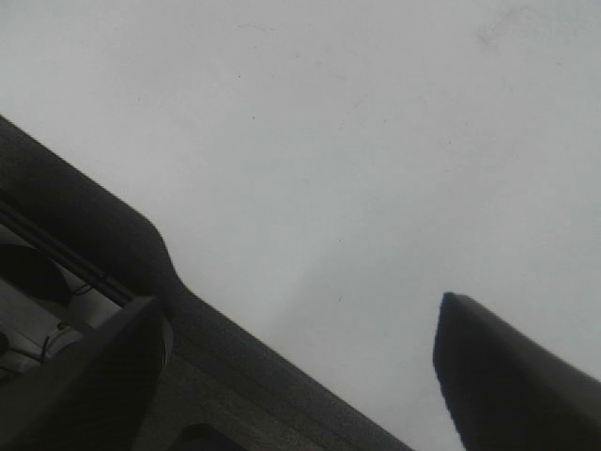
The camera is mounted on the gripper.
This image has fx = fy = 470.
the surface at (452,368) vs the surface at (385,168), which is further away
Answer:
the surface at (385,168)
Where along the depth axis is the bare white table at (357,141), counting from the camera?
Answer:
about 362 millimetres
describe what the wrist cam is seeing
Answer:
A mostly empty pale grey-white tabletop with a dark edge, some dim clutter below it at the lower left, and two dark blurry gripper fingers at the bottom.
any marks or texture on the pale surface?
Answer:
faint smudges and small dark specks
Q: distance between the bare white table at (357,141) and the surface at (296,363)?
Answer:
about 172 millimetres
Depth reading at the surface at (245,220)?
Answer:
about 347 millimetres
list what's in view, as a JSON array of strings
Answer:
["pale tabletop", "dark table edge", "two dark gripper fingers", "dim clutter below the table edge"]
